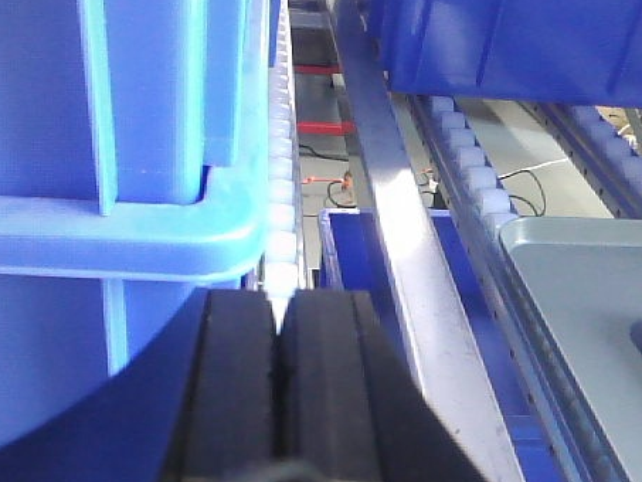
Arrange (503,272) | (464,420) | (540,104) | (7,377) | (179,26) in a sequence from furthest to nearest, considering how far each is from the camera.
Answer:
(540,104) > (503,272) > (464,420) > (7,377) > (179,26)

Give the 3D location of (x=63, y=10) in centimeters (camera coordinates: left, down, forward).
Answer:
(6.9, -6.1, 17.9)

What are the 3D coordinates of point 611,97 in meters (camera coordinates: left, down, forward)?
(-0.280, -0.140, 0.701)

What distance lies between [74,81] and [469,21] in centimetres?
56.5

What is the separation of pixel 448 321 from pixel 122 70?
0.864ft

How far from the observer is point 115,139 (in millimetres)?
202

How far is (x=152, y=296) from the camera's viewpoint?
228 millimetres

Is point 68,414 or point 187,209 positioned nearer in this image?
point 68,414

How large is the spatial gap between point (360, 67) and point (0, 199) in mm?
621

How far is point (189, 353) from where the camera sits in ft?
0.310

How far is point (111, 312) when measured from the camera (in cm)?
22.4

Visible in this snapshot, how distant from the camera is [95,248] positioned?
20.1 centimetres

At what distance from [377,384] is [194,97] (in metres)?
0.134

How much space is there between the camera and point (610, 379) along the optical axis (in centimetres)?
39.8

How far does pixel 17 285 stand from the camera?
22.5 cm

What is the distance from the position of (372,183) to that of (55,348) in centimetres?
33.0

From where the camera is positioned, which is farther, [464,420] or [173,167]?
[464,420]

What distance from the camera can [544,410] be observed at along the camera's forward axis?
0.401m

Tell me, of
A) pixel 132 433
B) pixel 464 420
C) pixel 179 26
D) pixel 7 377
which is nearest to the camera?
pixel 132 433

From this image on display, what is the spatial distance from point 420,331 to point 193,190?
21.1cm

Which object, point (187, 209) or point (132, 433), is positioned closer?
point (132, 433)

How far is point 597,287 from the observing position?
0.491 m

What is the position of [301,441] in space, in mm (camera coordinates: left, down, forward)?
(2, 22, 80)
